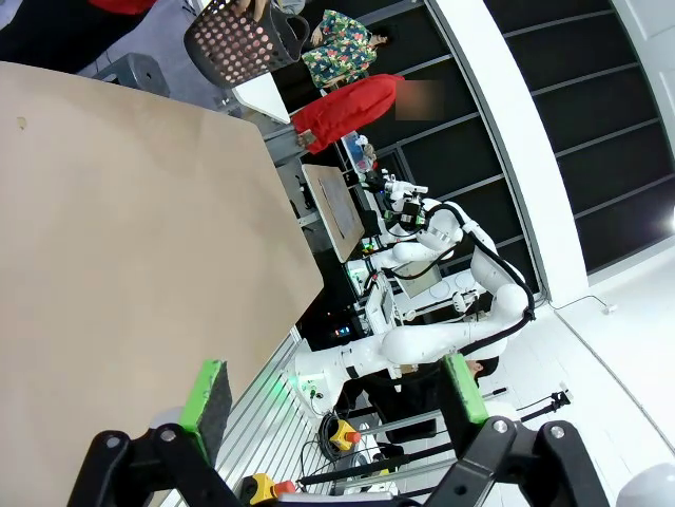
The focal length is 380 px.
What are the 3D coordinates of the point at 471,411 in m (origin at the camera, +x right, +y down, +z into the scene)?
(0.043, 0.048, 0.109)

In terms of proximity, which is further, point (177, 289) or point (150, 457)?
point (177, 289)

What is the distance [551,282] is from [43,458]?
5.251 metres

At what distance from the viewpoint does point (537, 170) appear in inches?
165.48

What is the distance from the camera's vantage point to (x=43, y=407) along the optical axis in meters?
0.280

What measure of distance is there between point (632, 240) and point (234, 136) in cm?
532.1

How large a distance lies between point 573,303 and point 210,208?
4.948 meters

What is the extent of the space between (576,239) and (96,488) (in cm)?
528.7

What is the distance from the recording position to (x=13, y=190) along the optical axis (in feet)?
1.040

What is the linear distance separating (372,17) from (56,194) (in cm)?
501.3

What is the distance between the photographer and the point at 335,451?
3.746 ft

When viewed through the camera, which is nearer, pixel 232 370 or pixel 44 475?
pixel 44 475

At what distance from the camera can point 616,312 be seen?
358.9 cm

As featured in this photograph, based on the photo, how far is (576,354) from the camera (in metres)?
3.376

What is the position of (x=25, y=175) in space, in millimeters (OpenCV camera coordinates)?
(-369, -99, 339)

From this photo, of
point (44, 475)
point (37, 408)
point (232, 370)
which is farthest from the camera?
point (232, 370)

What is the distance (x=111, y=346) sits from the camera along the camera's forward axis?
40.1 cm

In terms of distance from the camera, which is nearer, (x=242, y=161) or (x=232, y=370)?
(x=232, y=370)

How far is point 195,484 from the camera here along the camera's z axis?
0.268 ft

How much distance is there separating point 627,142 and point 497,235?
2.272m

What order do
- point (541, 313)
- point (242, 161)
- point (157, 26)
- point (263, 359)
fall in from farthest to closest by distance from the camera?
point (541, 313), point (157, 26), point (242, 161), point (263, 359)

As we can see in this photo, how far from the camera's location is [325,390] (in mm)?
1096

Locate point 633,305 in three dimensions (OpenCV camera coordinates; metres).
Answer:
(3.420, 0.531, 3.459)
